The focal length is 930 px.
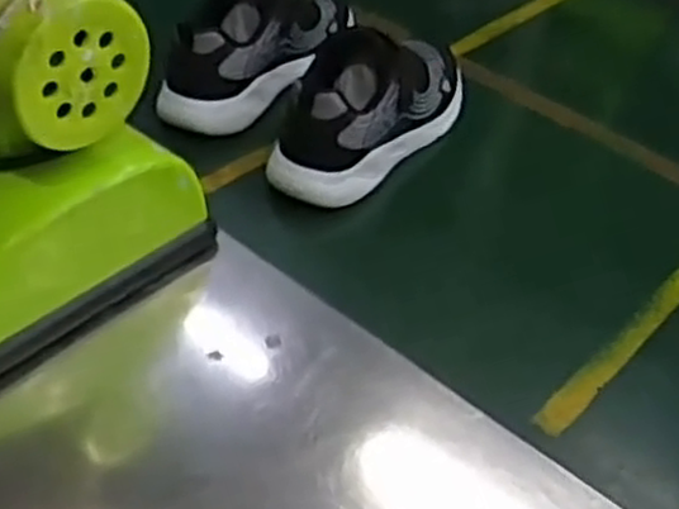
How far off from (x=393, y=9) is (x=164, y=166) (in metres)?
0.966

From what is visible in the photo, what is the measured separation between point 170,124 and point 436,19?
0.762 m

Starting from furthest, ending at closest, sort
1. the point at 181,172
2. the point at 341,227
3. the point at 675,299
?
the point at 341,227
the point at 675,299
the point at 181,172

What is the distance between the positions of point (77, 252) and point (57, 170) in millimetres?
52

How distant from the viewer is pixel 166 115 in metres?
0.835

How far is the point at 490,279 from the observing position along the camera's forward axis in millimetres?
866

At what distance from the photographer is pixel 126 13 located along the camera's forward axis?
1.791 ft

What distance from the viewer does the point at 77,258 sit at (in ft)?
1.915

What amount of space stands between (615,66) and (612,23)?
0.061 m

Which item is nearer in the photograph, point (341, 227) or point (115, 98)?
point (115, 98)

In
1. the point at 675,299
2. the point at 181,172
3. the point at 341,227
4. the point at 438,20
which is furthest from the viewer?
the point at 438,20

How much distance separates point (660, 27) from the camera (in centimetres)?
120.4

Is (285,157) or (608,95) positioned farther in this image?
(608,95)

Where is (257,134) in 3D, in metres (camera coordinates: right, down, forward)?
(-0.076, -0.111, 0.863)

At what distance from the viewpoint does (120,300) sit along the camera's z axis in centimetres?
63.2

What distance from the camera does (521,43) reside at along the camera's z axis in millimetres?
1370

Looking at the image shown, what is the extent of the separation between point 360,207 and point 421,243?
140 millimetres

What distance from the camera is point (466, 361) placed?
904 mm

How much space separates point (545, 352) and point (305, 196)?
27.4cm

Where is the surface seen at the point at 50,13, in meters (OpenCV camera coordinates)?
(-0.156, -0.131, 0.508)

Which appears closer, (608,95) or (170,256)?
(170,256)

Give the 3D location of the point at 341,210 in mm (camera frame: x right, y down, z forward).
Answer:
(2, -37, 776)

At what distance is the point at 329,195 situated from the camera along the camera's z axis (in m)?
0.753
